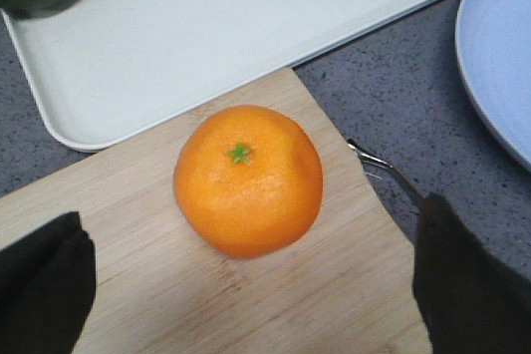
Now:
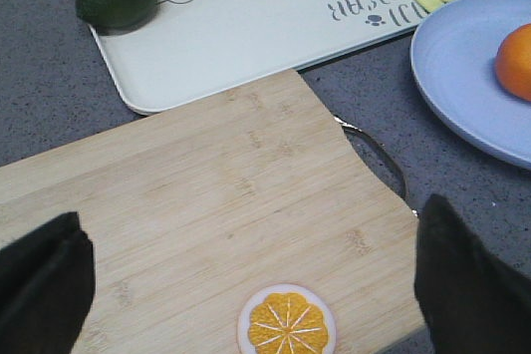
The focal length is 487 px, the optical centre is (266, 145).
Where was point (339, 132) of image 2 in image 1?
[357, 172]
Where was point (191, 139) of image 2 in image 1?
[147, 195]
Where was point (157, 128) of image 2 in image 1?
[98, 178]
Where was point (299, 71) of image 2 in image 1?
[297, 67]
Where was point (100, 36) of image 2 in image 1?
[17, 22]
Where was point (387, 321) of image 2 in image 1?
out of view
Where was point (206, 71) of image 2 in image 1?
[167, 72]
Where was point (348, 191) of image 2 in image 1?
[375, 277]
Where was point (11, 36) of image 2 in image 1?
out of view
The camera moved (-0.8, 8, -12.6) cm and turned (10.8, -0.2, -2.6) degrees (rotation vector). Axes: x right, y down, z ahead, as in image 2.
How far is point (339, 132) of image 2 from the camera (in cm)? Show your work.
Match in image 1: (357, 172)
Lens distortion: small
With the camera's turn undone = (357, 172) rotated by (-10.8, 0.2, 2.6) degrees = (358, 271)
Shift in y = 271 - 132 = 139 px
Pixels from centre = 271 - 145 = 126 px
Depth = (focal length · move down - pixels from centre · move ahead) / shift = (487 · 8 - 126 · (-12.6)) / 139 = (3896 - (-1587.6)) / 139 = 5483.6 / 139 = 39.5 cm
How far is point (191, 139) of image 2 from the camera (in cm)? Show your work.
Match in image 1: (147, 195)
Lens distortion: small
With the camera's turn undone = (147, 195) rotated by (-10.8, 0.2, 2.6) degrees = (140, 285)
Shift in y = 285 - 139 = 146 px
Pixels from centre = 285 - 145 = 140 px
Depth = (focal length · move down - pixels from centre · move ahead) / shift = (487 · 8 - 140 · (-12.6)) / 146 = (3896 - (-1764)) / 146 = 5660 / 146 = 38.8 cm
